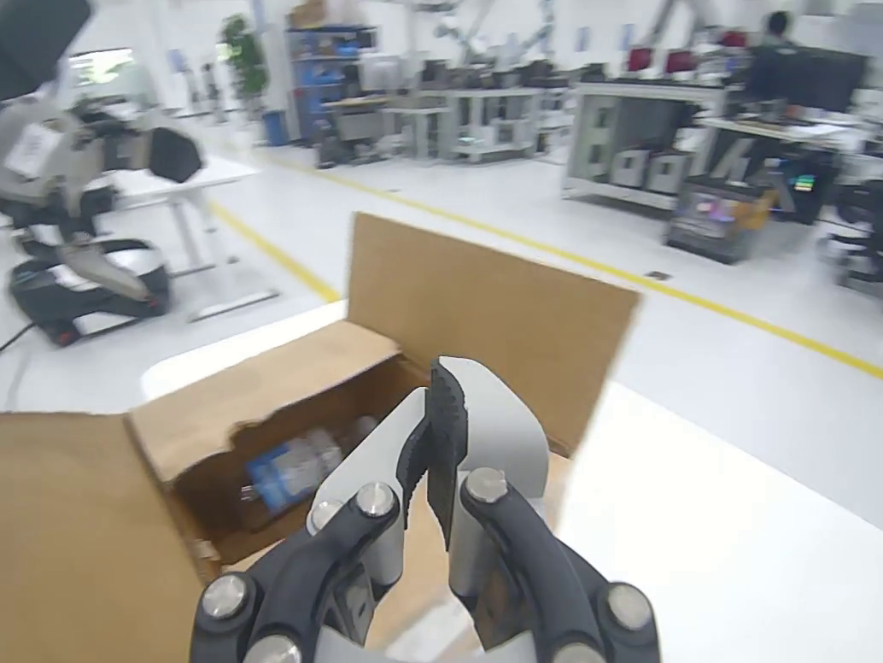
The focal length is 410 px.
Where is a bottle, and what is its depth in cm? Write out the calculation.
Pixel: (288, 460)
Edge pixels: (239, 505), (371, 417)
Span in pixels = sqrt((371 - 239)^2 + (505 - 417)^2) = 159 px
Physical span: about 17.1 cm
Distance = focal length * physical span / span in pixels = 410 * 17.1 / 159 = 44.1 cm
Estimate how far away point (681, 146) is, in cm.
310.0
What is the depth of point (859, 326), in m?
1.85
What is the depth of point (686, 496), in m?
0.45
